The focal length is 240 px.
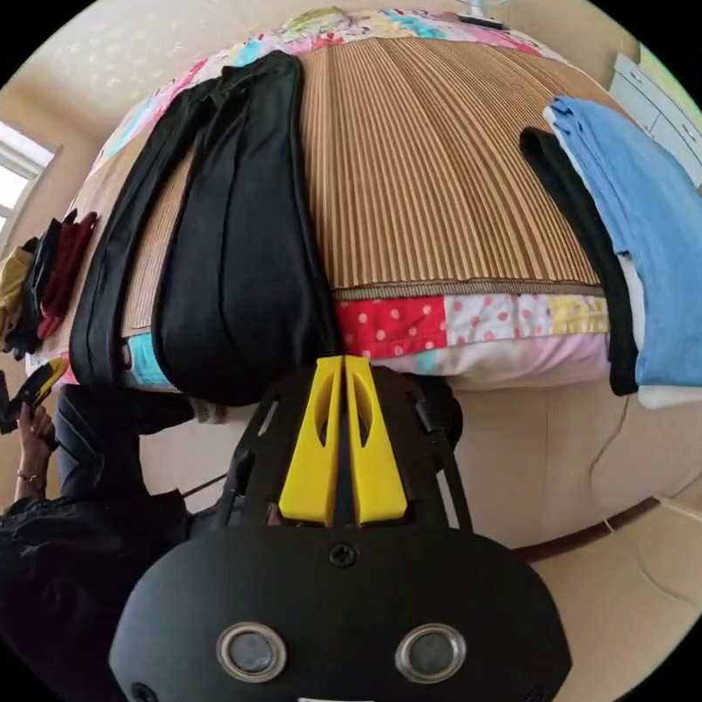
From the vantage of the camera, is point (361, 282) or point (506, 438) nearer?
point (361, 282)

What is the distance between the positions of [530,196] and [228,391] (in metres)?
0.466

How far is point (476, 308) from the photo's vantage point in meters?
0.230

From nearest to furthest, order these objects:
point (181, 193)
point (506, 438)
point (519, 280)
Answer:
point (519, 280)
point (181, 193)
point (506, 438)

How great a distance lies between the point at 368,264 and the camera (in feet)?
0.794

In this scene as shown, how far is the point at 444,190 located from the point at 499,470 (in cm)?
88.7

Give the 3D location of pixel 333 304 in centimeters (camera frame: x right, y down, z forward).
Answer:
(-1.7, -4.5, 23.5)

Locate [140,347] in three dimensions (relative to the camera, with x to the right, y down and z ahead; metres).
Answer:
(-0.309, -0.009, 0.281)

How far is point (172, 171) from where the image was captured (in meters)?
0.342

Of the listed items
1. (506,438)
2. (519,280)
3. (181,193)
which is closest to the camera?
(519,280)

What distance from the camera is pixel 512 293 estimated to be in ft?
0.740

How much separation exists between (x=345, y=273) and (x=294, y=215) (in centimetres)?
9.4

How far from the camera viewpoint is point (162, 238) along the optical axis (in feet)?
0.977

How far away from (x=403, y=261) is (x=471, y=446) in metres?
0.759

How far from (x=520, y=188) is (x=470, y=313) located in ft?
0.679

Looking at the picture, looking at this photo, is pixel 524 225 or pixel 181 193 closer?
pixel 524 225

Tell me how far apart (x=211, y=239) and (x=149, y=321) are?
144mm

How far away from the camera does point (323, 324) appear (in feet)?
0.750

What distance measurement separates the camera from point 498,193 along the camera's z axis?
0.241 m

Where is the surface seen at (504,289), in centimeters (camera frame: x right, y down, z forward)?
(16.0, -6.6, 22.5)

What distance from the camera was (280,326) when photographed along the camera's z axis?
23.6 centimetres

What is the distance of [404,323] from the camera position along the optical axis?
0.781 feet
